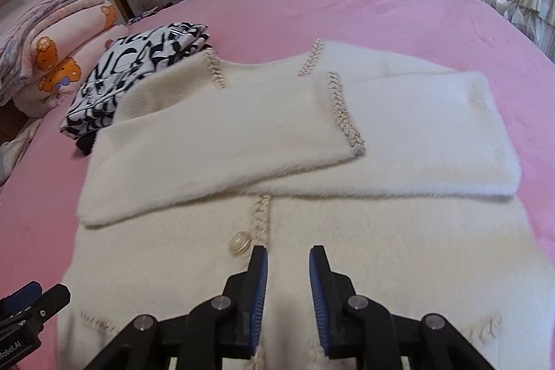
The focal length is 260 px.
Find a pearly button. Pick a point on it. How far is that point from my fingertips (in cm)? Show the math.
Where the fingertips would meet: at (290, 258), depth ≈ 12.9 cm
Pearly button: at (239, 244), depth ≈ 20.8 cm
Ahead = object depth - fingertip depth = 20.8 - 12.9 = 7.9 cm
Right of the fingertips ≈ -4.2 cm
Down from the fingertips ≈ 1.1 cm
Straight-line distance = √(ahead² + right² + down²) = √(7.9² + (-4.2)² + 1.1²) = 9.0 cm
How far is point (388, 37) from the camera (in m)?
0.369
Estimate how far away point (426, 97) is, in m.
0.262
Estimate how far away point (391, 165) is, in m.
0.227
